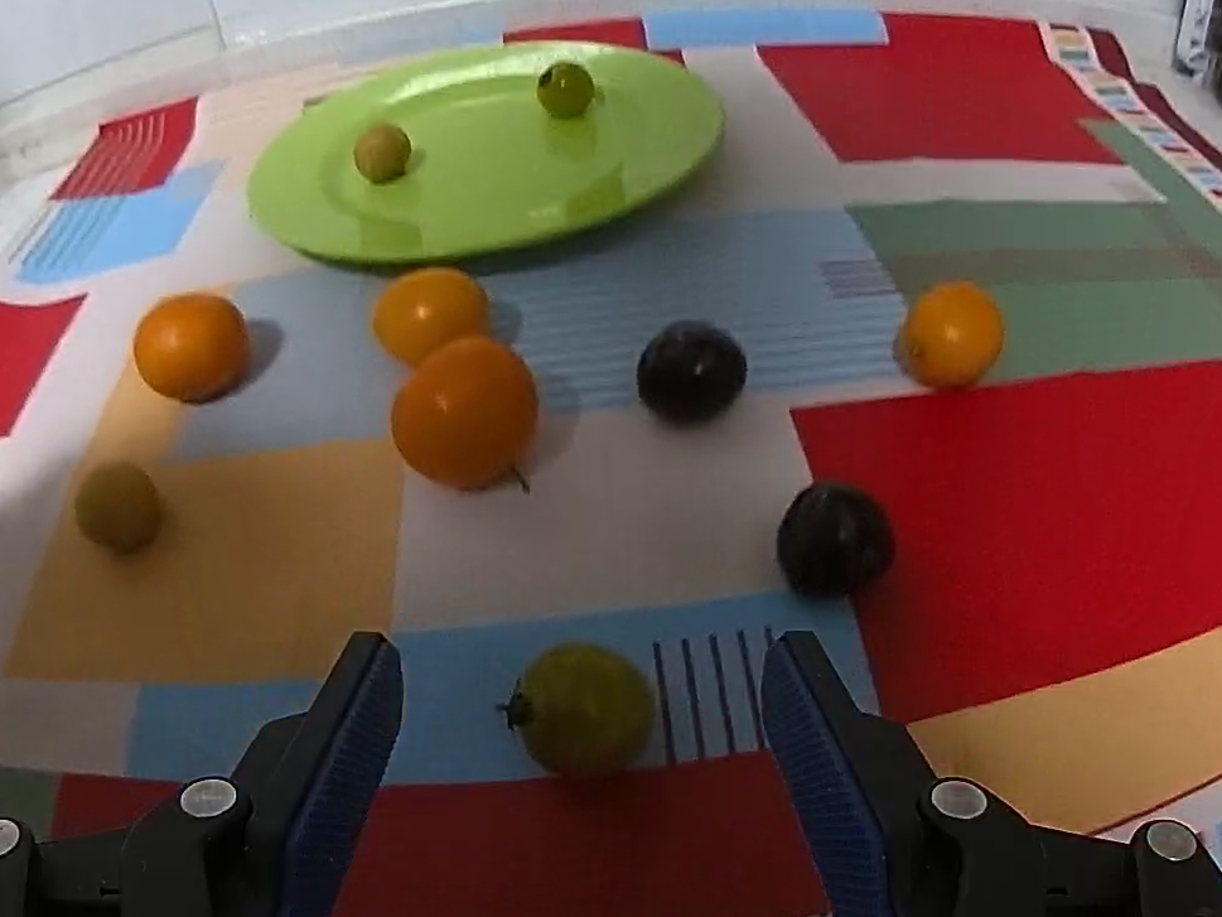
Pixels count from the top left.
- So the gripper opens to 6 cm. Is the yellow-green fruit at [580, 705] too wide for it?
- no
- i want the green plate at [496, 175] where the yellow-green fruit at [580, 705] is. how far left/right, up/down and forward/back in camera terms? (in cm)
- right by 3.7 cm, down by 16.6 cm and back by 18.1 cm
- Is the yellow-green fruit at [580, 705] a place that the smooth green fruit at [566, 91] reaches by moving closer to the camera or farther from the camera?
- closer
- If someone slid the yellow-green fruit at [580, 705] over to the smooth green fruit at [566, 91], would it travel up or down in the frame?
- up
